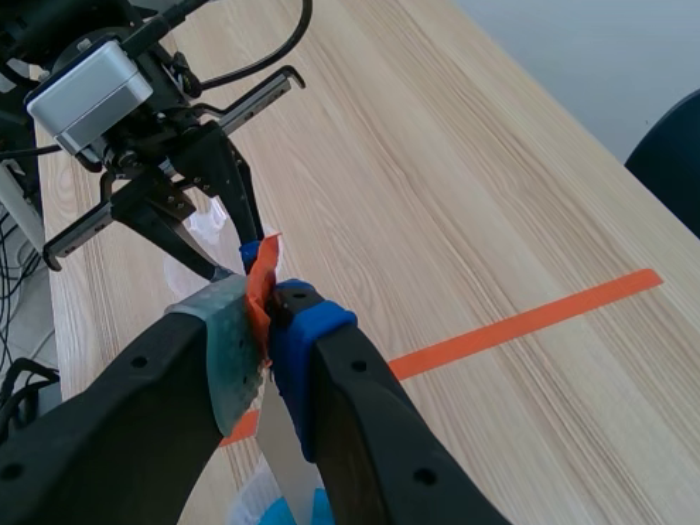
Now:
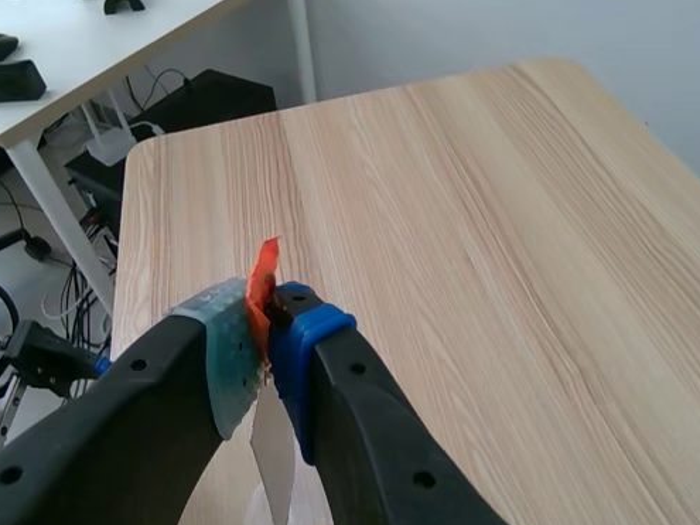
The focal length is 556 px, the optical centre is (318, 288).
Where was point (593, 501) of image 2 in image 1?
[413, 254]
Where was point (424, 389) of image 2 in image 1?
[296, 203]
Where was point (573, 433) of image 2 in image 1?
[401, 217]
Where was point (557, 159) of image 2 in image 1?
[395, 38]
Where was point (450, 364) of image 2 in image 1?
[314, 185]
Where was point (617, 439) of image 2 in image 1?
[430, 217]
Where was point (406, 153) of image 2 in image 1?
[276, 42]
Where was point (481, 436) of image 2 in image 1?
[337, 227]
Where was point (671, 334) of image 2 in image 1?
[470, 150]
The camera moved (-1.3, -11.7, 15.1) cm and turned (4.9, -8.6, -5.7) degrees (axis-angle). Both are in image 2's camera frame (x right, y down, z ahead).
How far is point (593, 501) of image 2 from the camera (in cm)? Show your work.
Match in image 1: (413, 254)
Lens distortion: small
With the camera's turn undone = (413, 254) rotated by (-4.9, 8.6, 5.7) degrees = (502, 315)
Shift in y = 315 - 501 = -186 px
Pixels from centre = 315 - 288 = 27 px
Depth = (focal length · move down - pixels from centre · move ahead) / shift = (556 · (-11.7) - 27 · 15.1) / (-186) = (-6505.2 - 407.7) / (-186) = -6912.9 / (-186) = 37.2 cm
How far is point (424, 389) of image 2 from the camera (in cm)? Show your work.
Match in image 1: (296, 203)
Lens distortion: small
With the camera's turn undone = (296, 203) rotated by (-4.9, 8.6, 5.7) degrees = (386, 253)
Shift in y = 253 - 389 = -136 px
Pixels from centre = 253 - 288 = -35 px
Depth = (focal length · move down - pixels from centre · move ahead) / shift = (556 · (-11.7) - (-35) · 15.1) / (-136) = (-6505.2 - (-528.5)) / (-136) = -5976.7 / (-136) = 43.9 cm
